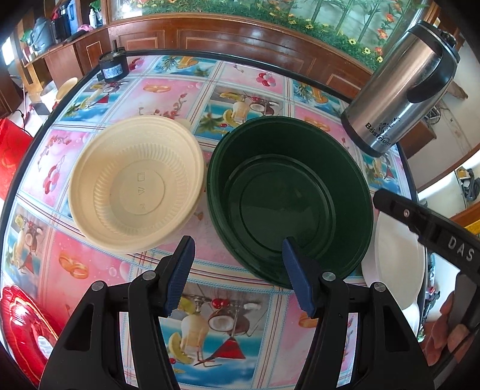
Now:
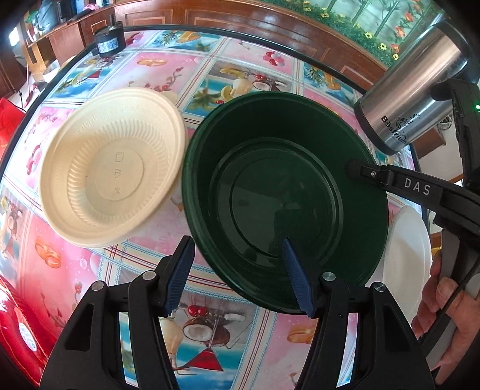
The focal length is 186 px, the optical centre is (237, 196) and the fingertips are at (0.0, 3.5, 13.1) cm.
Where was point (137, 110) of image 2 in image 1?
[155, 136]
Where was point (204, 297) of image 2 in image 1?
[225, 291]
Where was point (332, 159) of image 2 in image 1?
[323, 169]
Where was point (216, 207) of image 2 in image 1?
[229, 214]
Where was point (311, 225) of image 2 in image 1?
[308, 226]
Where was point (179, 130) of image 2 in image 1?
[198, 153]
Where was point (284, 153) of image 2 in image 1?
[283, 166]
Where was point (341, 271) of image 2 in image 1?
[335, 264]
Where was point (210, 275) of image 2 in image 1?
[229, 271]
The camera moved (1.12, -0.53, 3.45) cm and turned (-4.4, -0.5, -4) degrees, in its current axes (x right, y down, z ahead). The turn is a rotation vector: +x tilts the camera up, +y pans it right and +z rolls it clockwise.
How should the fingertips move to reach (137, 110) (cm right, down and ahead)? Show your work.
Same point in image 1: (155, 136)
Lens distortion: too large to triangulate
Depth by eye ≈ 14.3 cm
Right of the camera ≈ -9.4 cm
Down from the camera ≈ -8.1 cm
From the fingertips = (right, down, depth) − fingertips = (-9.4, -8.1, 14.3) − (0.0, 3.5, 13.1) = (-9.4, -11.6, 1.2) cm
Between the fingers? no
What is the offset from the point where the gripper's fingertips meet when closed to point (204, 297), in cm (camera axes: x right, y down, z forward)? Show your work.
Same point in image 1: (225, 291)
Lens distortion: too large to triangulate
Depth by eye ≈ 13.4 cm
Right of the camera ≈ -2.7 cm
Down from the camera ≈ 8.3 cm
From the fingertips = (right, down, depth) − fingertips = (-2.7, 8.3, 13.4) − (0.0, 3.5, 13.1) = (-2.7, 4.8, 0.3) cm
Between the fingers? no
